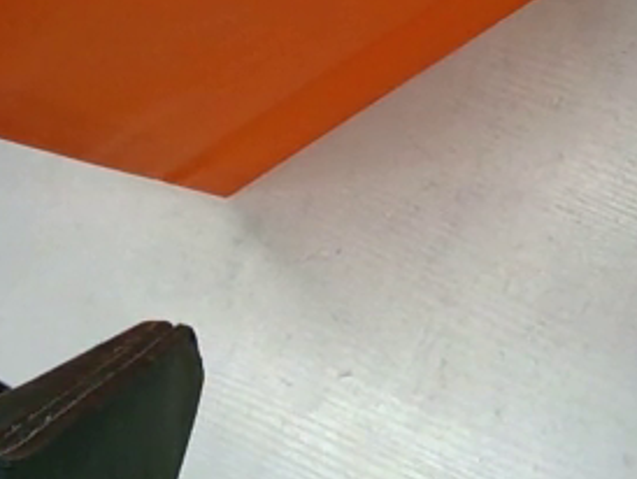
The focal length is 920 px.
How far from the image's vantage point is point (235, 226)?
424 mm

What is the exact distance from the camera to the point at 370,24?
32.9 centimetres

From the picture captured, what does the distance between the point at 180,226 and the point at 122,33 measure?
0.594 feet

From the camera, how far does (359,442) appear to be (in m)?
0.392

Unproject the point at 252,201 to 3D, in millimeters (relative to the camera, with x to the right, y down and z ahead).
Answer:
(-29, -18, 423)

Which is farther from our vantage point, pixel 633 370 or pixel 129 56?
pixel 633 370

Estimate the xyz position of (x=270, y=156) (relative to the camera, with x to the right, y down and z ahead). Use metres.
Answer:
(-0.020, -0.036, 0.404)

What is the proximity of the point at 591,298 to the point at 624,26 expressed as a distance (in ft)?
0.377

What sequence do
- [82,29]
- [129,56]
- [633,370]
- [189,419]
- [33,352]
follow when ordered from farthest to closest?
[33,352] > [633,370] > [129,56] > [82,29] > [189,419]

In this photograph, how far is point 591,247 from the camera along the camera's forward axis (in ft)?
1.196

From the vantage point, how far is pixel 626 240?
1.179ft

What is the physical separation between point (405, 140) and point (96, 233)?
0.514 feet

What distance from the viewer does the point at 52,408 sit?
0.105 metres

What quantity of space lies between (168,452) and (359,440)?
25.7 centimetres

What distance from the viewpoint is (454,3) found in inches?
13.62

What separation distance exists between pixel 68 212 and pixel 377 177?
156mm

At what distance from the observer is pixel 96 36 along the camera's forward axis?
257mm

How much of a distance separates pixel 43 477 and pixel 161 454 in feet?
0.132

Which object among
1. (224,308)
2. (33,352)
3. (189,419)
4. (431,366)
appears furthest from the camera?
(33,352)

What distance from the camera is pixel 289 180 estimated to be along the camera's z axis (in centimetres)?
41.7

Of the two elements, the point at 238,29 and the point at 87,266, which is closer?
the point at 238,29

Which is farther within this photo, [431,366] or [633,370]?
[431,366]

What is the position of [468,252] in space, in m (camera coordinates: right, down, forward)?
(0.064, 0.005, 0.383)
